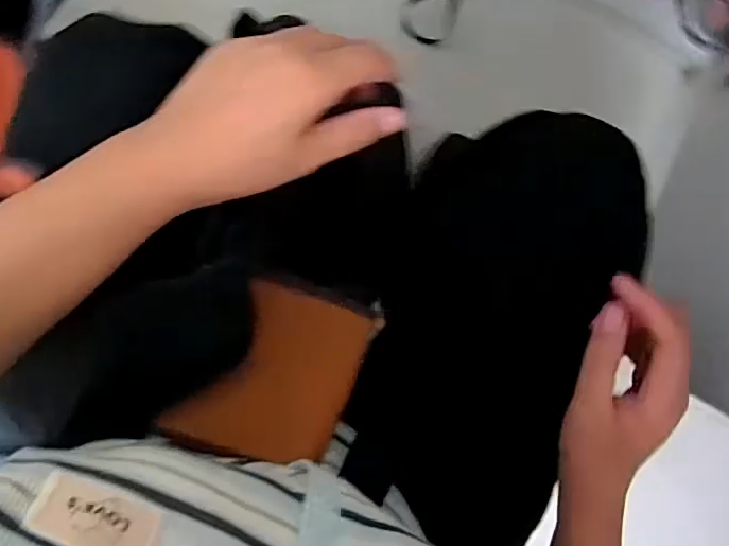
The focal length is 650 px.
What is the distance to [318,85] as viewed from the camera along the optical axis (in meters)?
0.293

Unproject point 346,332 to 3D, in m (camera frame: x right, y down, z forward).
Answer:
(-0.011, 0.036, 0.398)

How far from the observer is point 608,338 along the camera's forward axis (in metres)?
0.304

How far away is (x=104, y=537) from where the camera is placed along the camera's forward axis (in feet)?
0.621

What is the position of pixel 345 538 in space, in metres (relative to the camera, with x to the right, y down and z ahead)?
(-0.004, 0.105, 0.244)

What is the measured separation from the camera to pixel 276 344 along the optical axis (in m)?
0.384

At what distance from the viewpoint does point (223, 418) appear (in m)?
0.375

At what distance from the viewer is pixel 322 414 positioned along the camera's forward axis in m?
0.388

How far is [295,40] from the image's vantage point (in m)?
0.294

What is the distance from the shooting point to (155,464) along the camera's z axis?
235 millimetres

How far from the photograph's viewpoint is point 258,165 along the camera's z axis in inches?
11.43
